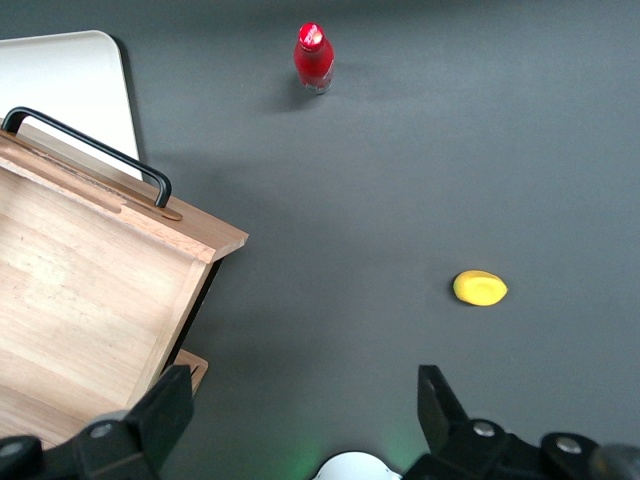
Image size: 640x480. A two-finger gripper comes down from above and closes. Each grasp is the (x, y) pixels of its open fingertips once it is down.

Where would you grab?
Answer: [[477, 260], [478, 309]]

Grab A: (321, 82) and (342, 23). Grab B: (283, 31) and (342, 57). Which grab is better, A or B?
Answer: B

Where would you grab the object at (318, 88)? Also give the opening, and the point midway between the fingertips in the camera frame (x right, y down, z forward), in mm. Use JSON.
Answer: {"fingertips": [[281, 54], [345, 41]], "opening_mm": 76, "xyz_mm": [-13, -224, 446]}

